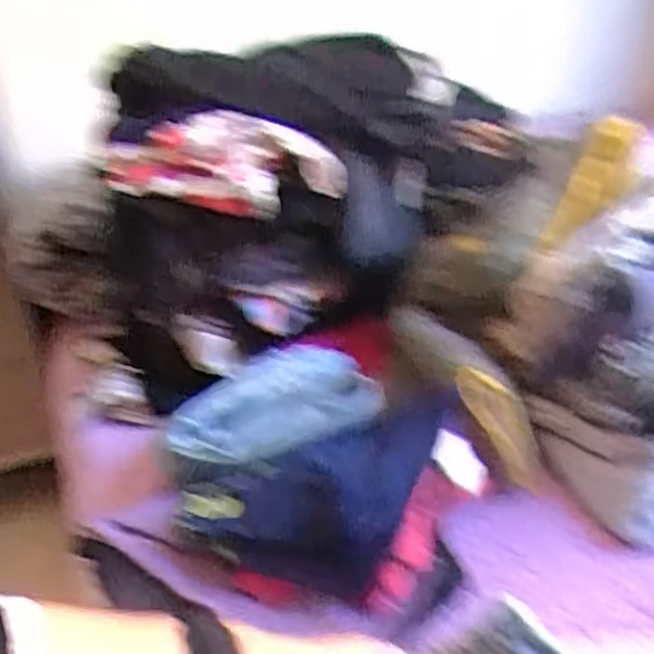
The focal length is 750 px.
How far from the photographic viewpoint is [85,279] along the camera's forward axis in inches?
38.93

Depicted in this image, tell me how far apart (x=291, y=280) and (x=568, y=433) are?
0.342 metres

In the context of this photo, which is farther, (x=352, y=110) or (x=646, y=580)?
(x=352, y=110)

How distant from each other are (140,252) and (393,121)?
1.107ft

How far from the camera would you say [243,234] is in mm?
811

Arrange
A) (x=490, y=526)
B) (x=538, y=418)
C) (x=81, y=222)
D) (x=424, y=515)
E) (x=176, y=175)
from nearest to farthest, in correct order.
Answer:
1. (x=424, y=515)
2. (x=490, y=526)
3. (x=538, y=418)
4. (x=176, y=175)
5. (x=81, y=222)

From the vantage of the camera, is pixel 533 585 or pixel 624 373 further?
pixel 624 373

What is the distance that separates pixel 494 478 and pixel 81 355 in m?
0.580

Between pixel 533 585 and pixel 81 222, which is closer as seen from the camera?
pixel 533 585

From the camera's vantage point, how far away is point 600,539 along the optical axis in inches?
24.33

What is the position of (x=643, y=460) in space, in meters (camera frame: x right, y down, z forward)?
(0.269, 0.113, 0.636)

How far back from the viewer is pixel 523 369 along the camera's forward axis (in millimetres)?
755

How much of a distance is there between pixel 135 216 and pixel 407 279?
313 mm

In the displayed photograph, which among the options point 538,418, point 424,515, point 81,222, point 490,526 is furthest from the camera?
point 81,222

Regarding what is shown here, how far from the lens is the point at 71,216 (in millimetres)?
1006

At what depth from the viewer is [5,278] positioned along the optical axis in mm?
1059

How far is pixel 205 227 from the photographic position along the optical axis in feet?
2.619

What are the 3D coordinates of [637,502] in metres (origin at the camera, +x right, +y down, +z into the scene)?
(0.257, 0.145, 0.620)

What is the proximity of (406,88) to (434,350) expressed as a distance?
300 mm

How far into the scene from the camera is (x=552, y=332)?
0.718m

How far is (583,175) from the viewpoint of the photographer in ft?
2.513

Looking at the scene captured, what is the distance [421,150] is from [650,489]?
1.712 ft

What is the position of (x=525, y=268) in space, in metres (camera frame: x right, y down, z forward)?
(0.193, -0.057, 0.726)
